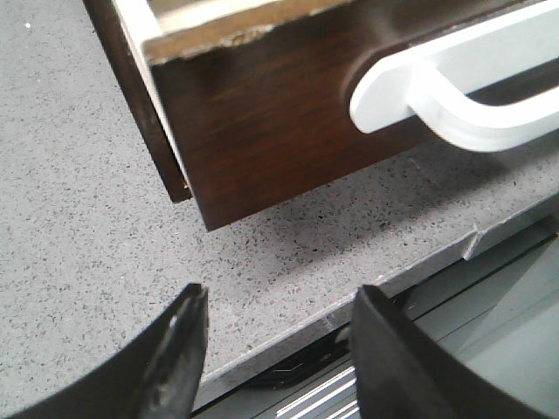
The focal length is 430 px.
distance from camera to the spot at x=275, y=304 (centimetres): 26.3
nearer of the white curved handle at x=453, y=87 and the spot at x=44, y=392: white curved handle at x=453, y=87
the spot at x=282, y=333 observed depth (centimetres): 25.3
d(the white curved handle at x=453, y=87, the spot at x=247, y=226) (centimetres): 18.9
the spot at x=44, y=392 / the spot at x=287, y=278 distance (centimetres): 14.9
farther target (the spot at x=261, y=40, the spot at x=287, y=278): spot at x=287, y=278
